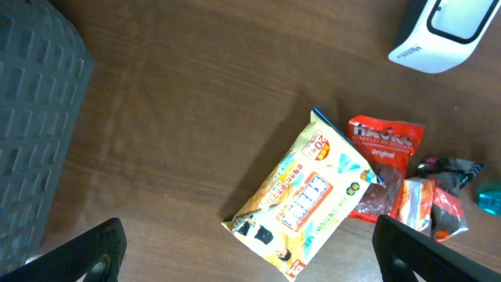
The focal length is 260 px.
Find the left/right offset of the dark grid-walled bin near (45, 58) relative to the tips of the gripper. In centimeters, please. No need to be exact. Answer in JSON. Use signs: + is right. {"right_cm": -19}
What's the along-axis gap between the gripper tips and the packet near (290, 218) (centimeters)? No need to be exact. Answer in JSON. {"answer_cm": 19}
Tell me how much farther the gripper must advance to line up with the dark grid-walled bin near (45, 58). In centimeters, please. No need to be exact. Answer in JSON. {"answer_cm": 18}
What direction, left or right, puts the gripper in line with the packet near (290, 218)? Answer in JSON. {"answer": "right"}
